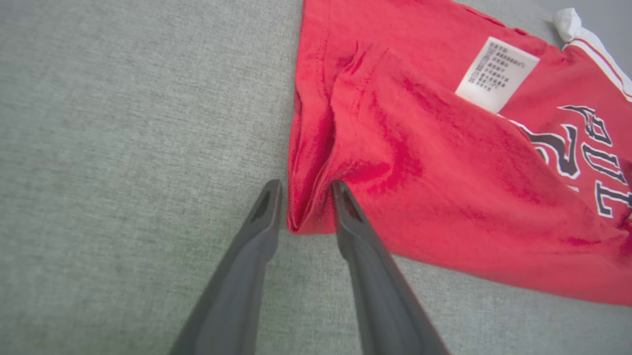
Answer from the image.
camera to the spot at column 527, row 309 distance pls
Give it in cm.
14.2 cm
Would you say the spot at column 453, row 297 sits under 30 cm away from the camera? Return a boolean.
true
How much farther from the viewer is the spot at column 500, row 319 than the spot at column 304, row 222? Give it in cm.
2.0 cm
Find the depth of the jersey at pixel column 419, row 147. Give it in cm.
13.3 cm
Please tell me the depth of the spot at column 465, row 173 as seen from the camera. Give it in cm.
14.4 cm
